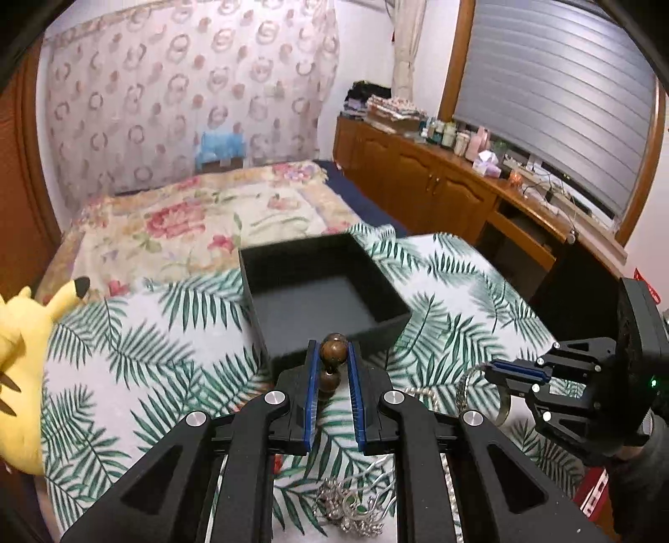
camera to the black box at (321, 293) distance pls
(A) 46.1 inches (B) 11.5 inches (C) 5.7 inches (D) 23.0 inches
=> (B) 11.5 inches
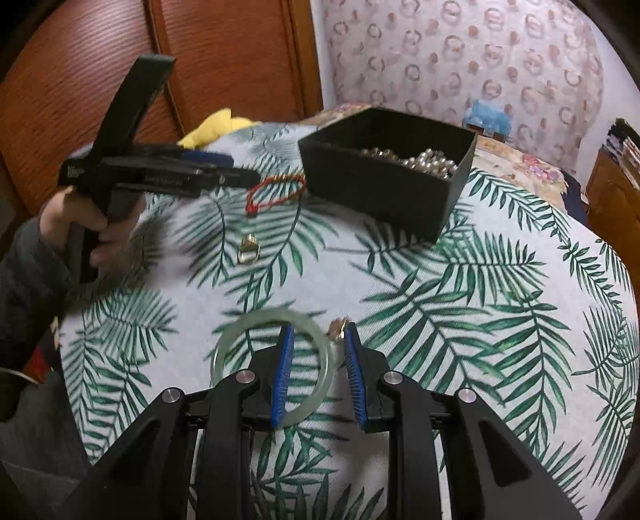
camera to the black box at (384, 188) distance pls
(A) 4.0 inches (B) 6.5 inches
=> (B) 6.5 inches
